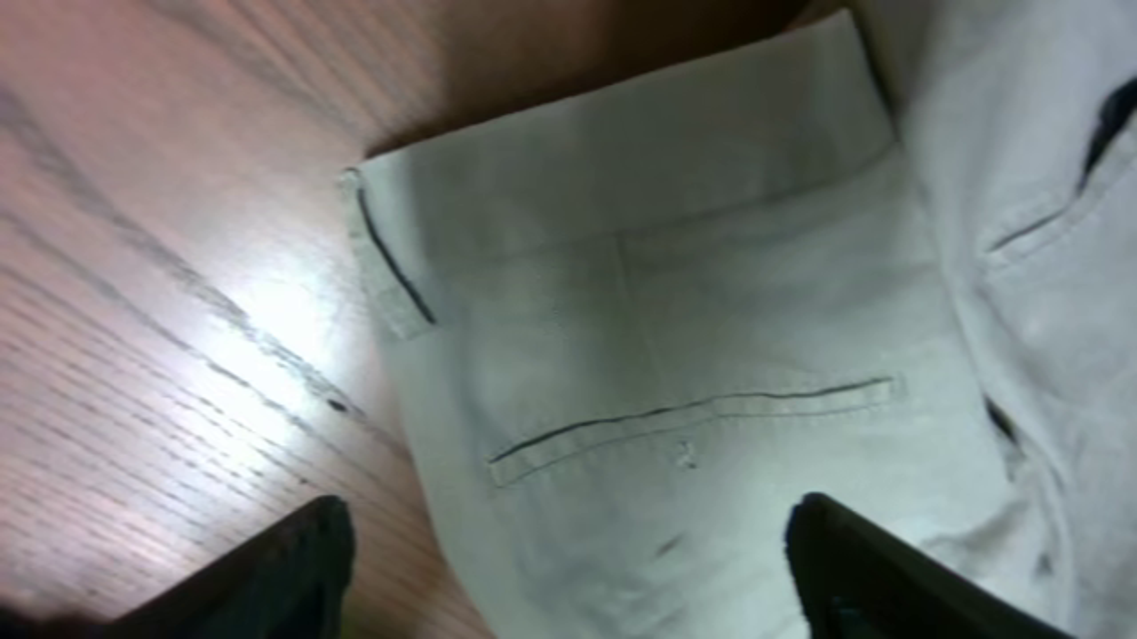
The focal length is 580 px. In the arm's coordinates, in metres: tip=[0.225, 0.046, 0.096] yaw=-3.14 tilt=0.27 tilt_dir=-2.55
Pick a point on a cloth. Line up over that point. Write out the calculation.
Cloth: at (704, 331)
Where the gripper would land: (499, 325)
Gap right in the image ≈ 0.074 m
Gap up in the image ≈ -0.005 m
Image right, in the arm's axes = (cos(yaw), sin(yaw)) = (cos(-3.14), sin(-3.14)) = (-1.000, -0.002)
Image up, in the arm's axes = (-sin(yaw), cos(yaw)) = (0.002, -1.000)
Move = gap right * image right + gap up * image up = 0.074 * (-1.000, -0.002) + (-0.005) * (0.002, -1.000) = (-0.074, 0.005) m
Goal = tip + move = (0.225, 0.046) + (-0.074, 0.005) = (0.151, 0.051) m
Length of the move = sqrt((-0.074)^2 + 0.005^2) = 0.074 m
Already lined up (within 0.02 m)? 0.074 >= 0.02, so no
